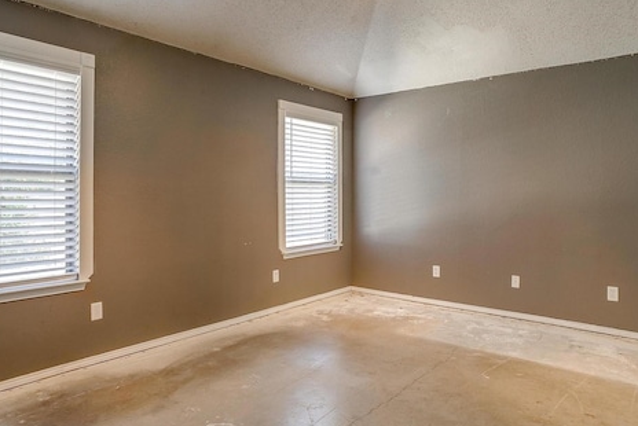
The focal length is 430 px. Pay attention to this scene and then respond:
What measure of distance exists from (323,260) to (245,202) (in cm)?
132

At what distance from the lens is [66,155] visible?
2.84 metres

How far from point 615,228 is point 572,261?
43 centimetres

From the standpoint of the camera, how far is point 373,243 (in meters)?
5.12

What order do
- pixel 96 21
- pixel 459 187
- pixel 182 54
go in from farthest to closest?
pixel 459 187, pixel 182 54, pixel 96 21

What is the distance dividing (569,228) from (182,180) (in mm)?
3381

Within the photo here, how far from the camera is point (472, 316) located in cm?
424

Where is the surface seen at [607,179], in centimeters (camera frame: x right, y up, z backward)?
(243, 29, -367)

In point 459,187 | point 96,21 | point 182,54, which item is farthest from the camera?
point 459,187

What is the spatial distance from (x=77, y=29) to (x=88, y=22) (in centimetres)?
10

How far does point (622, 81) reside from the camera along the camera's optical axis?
3568 mm

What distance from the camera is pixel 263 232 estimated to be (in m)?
4.18

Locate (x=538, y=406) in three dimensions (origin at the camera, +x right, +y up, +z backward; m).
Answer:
(1.21, -1.07, -2.43)

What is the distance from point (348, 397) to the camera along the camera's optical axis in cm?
254

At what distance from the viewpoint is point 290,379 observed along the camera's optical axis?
2.78m

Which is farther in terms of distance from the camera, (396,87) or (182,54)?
(396,87)

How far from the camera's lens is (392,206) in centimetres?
494

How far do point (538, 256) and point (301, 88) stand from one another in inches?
112

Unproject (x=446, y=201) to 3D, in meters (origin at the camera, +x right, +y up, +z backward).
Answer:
(1.34, 0.13, -4.55)

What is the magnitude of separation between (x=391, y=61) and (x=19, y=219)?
3.43 meters

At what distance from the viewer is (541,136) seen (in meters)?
3.97

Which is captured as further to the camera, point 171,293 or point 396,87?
point 396,87

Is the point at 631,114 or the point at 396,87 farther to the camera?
the point at 396,87
